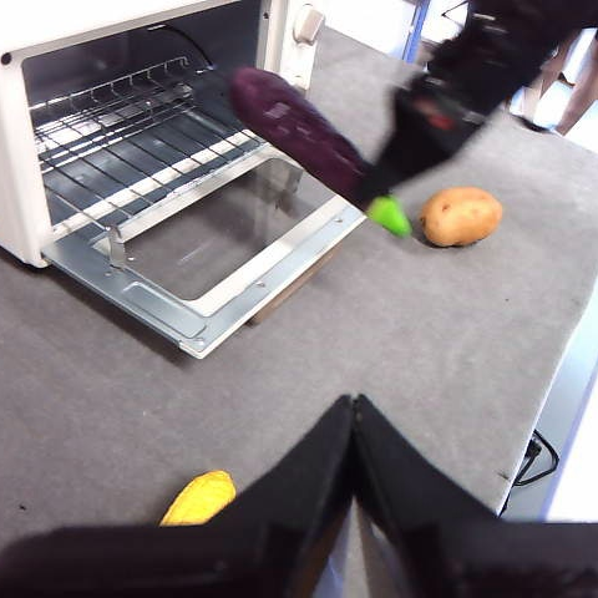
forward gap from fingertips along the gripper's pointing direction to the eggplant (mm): 312
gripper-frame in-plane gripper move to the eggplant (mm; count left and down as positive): +38, -42
